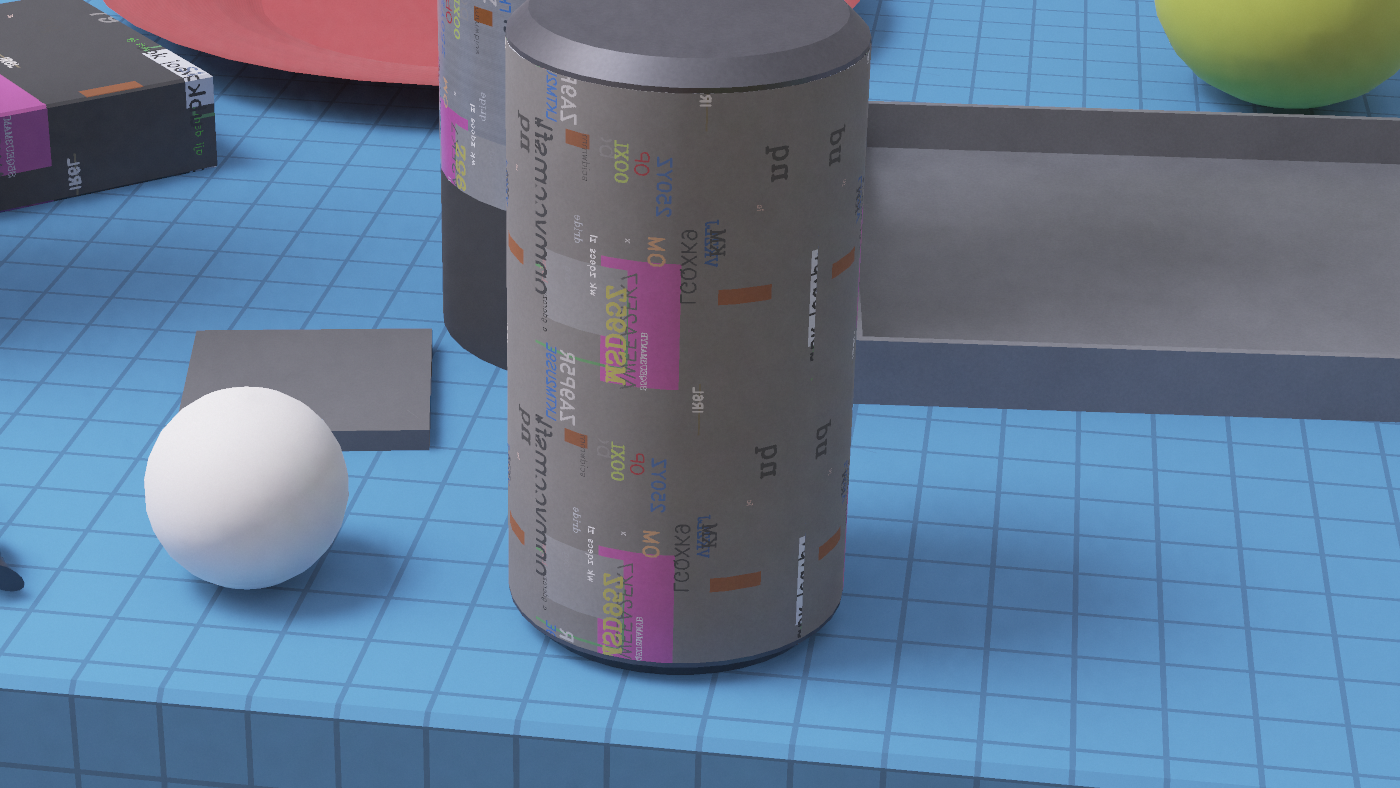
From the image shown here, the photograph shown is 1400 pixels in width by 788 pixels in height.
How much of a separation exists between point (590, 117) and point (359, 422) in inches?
6.01

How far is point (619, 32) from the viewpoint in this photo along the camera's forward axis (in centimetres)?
48.8

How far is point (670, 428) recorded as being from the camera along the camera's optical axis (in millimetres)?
501

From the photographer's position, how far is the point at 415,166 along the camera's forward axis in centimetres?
77.2

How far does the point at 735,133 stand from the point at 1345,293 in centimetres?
26.9

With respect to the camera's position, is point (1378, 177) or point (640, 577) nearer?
point (640, 577)

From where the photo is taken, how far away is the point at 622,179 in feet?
1.584

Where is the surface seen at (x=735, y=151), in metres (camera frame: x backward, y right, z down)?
(-0.480, 0.006, -0.042)

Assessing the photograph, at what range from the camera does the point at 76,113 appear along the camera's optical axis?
2.411 feet

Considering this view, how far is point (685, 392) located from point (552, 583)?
52 millimetres

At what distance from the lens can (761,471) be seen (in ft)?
1.669

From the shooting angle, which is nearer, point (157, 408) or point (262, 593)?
point (262, 593)

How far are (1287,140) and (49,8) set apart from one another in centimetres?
35.5

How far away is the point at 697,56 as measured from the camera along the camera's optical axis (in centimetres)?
47.7

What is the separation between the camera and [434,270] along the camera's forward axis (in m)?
0.704

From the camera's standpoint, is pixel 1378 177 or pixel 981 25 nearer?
pixel 1378 177

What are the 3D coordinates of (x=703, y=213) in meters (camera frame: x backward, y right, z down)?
(-0.483, 0.001, -0.031)
